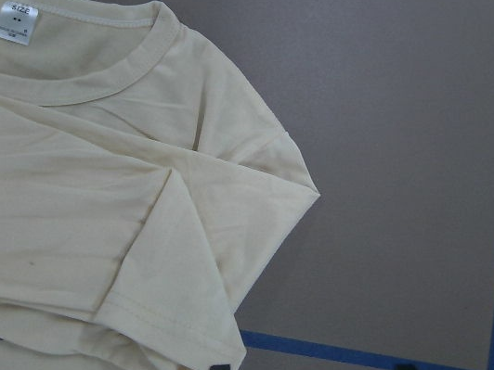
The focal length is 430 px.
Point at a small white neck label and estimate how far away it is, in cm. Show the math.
Position in the image: (16, 22)
Edge pixels: (10, 40), (22, 4)
Apparent size = sqrt((22 - 10)**2 + (40 - 4)**2) = 38 px
Physical size ~ 2.6 cm
Depth = focal length * physical size / apparent size = 430 * 2.6 / 38 = 29.4 cm
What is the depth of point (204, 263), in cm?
29.5
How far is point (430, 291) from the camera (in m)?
0.348
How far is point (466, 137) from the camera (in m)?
0.382
